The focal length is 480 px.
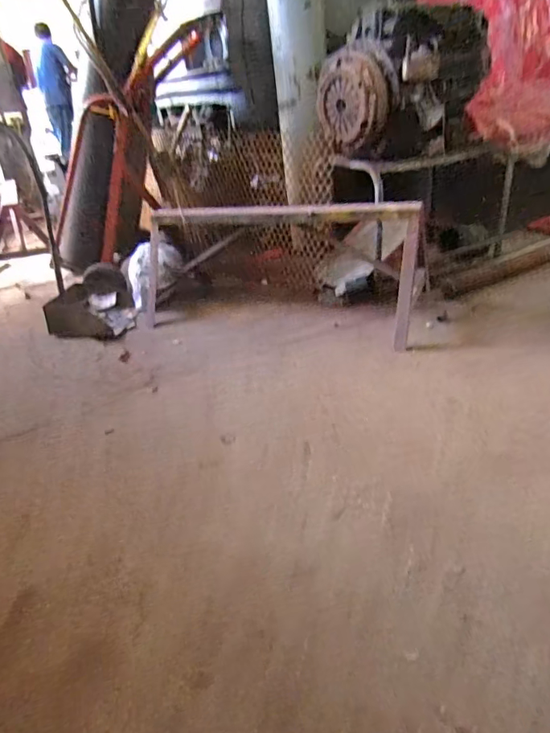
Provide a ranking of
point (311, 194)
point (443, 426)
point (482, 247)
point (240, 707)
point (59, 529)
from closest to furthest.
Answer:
point (240, 707) → point (59, 529) → point (443, 426) → point (311, 194) → point (482, 247)

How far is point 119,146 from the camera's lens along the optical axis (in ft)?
7.041

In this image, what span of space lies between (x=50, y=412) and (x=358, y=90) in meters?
1.527

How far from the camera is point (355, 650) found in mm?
739

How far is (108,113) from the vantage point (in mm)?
2011

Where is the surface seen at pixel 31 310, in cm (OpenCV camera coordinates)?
(-118.4, -27.2, 232.7)

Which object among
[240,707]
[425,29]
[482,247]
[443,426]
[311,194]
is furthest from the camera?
[482,247]

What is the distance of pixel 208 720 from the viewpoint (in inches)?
26.17

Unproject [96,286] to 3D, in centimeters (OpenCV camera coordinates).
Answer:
(-81.6, -36.7, 219.1)

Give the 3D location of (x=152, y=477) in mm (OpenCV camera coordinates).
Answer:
(-301, 273, 1173)

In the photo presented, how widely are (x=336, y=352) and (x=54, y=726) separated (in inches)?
49.52

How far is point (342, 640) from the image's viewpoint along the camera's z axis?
2.479 feet

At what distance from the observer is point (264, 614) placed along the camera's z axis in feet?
2.636

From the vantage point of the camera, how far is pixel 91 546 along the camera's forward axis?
992mm

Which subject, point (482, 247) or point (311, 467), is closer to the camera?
point (311, 467)

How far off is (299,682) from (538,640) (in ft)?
1.228

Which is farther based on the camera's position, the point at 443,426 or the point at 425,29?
the point at 425,29

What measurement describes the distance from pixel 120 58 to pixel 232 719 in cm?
229.0

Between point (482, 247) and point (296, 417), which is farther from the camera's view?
point (482, 247)

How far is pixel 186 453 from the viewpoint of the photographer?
121.9 centimetres

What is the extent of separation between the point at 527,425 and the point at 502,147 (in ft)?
5.025

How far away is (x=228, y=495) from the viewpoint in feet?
3.493

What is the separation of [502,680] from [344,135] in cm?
176.1
